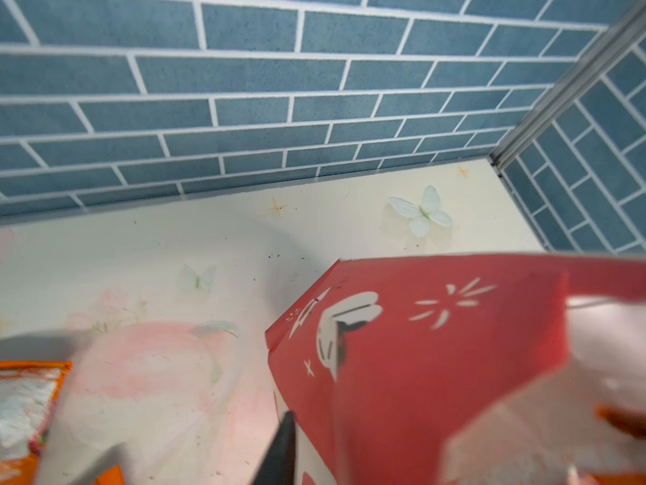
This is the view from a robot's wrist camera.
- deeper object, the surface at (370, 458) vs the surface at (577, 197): The surface at (577, 197).
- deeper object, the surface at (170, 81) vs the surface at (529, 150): The surface at (529, 150).
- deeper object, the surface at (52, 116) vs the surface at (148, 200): The surface at (148, 200).
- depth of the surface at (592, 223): 48.9 cm.
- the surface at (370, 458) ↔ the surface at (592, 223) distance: 64.0 cm.
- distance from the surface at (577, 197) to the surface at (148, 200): 72.8 cm.
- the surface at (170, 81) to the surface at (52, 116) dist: 11.6 cm.
